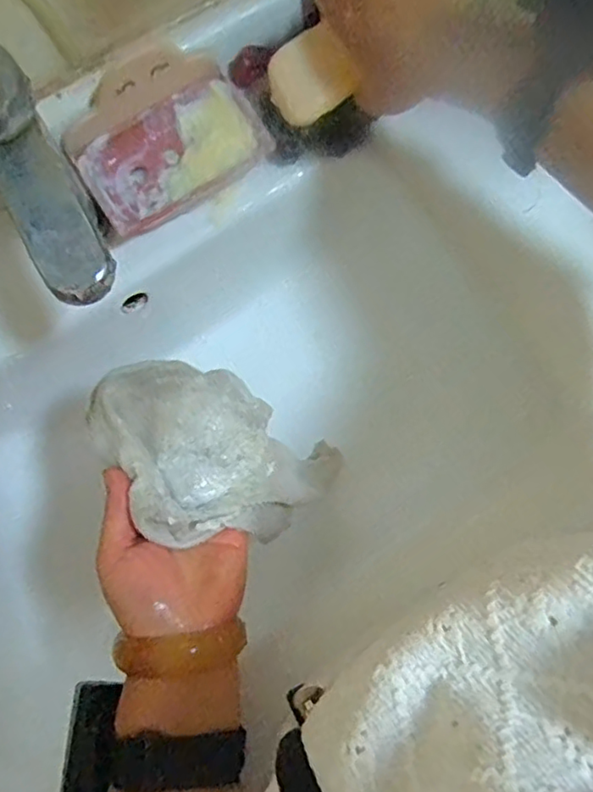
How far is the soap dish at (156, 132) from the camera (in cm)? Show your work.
Endpoints: (87, 190), (242, 93)
Physical span ≈ 13.5 cm
Apparent span = √((242 − 87)² + (190 − 93)²) = 183 px
Focal length ≈ 600 px
Distance from the camera = focal length × physical span ÷ apparent span = 600 × 13.5 ÷ 183 = 44.3 cm
